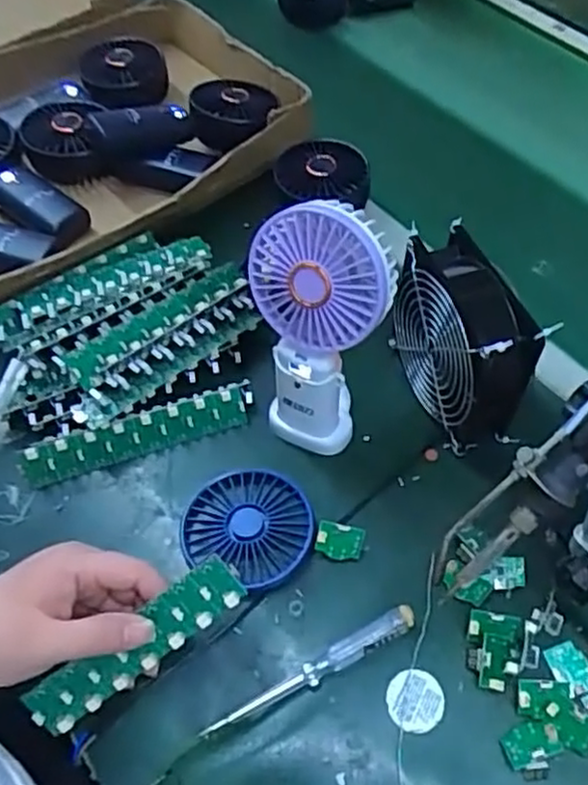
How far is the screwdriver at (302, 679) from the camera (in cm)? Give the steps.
Edge pixels: (201, 738), (412, 610)
Physical span across the view ≈ 14.8 cm
Span in the image = √((412 − 201)² + (738 − 610)²) = 247 px
Focal length ≈ 700 px
Distance from the camera = focal length × physical span / span in the image = 700 × 14.8 / 247 = 41.9 cm
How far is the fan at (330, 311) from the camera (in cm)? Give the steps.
Edge pixels: (305, 201), (342, 452)
Physical span across the view ≈ 16.9 cm
Span in the image = √((342 − 305)² + (452 − 201)²) = 254 px
Distance from the camera = focal length × physical span / span in the image = 700 × 16.9 / 254 = 46.6 cm
